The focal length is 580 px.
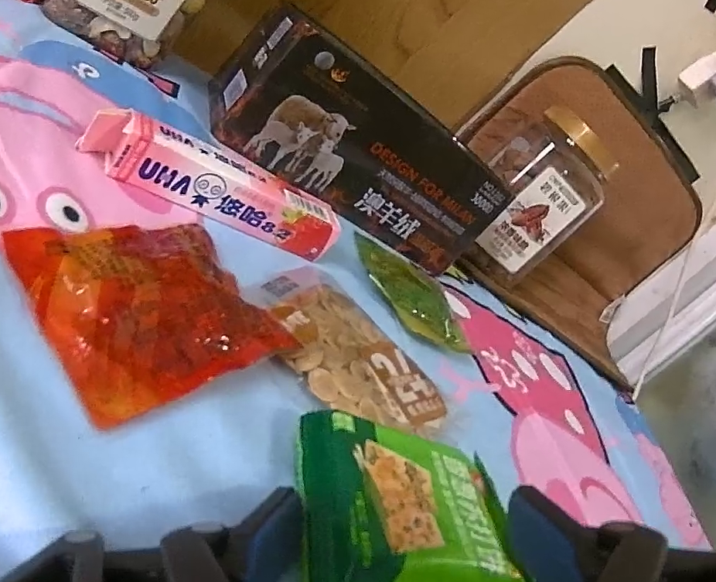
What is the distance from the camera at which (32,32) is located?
24.7 centimetres

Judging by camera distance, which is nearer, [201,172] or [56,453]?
[56,453]

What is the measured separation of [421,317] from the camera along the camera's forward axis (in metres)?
0.305

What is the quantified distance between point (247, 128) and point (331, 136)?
4.9 cm

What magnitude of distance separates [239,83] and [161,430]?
0.794 feet

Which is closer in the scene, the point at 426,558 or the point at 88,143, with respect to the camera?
the point at 426,558

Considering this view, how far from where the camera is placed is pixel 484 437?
27.4cm

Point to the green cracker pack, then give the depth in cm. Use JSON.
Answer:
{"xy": [412, 515], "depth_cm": 14.2}

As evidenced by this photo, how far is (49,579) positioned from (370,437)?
0.099 meters

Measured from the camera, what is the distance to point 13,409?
0.113 m

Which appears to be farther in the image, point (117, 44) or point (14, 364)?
point (117, 44)

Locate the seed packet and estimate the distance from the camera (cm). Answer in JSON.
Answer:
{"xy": [357, 355], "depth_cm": 22.7}

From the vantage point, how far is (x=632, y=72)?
53.1cm

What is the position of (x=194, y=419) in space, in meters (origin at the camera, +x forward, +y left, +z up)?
(0.154, 0.046, -0.035)

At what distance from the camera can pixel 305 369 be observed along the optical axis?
0.201 meters

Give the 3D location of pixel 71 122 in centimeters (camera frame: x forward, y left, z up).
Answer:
(21.5, 12.1, 7.4)

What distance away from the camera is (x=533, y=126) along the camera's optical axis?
50.8 centimetres

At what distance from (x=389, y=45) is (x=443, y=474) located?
42.2 cm

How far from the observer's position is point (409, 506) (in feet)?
0.473
